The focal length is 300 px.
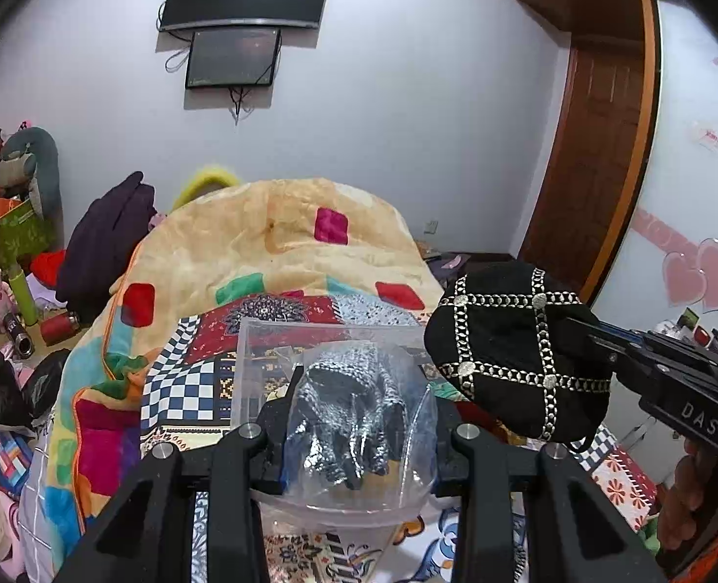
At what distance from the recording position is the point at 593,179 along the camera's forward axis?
1416mm

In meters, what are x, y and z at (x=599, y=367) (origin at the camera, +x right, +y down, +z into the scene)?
(0.127, 0.039, 0.117)

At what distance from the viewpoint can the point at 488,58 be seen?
1.284 meters

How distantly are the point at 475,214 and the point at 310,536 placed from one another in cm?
209.1

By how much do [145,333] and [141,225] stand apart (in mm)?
342

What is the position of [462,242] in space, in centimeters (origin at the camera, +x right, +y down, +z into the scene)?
(73.8, -35.6, 203.3)

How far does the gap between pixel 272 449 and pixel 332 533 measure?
0.162 m

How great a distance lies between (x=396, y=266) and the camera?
71.8cm

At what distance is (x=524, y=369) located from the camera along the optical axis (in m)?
0.135

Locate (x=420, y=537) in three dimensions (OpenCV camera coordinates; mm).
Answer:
(47, 187, 167)

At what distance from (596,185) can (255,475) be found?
219.0 cm

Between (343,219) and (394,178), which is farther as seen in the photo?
(394,178)

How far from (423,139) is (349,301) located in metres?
1.401

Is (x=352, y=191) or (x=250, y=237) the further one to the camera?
(x=352, y=191)

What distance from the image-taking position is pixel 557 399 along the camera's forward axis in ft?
0.404

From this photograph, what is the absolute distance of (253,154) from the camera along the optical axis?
1.272 meters

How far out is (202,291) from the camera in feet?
1.708

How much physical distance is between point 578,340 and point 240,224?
2.127 ft

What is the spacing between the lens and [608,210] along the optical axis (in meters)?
1.338

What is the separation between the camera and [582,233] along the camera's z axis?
1559mm

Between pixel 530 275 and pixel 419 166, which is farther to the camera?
pixel 419 166

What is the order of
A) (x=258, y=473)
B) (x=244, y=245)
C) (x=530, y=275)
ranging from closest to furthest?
(x=258, y=473)
(x=530, y=275)
(x=244, y=245)

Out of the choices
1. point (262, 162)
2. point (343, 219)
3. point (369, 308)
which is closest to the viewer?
point (369, 308)
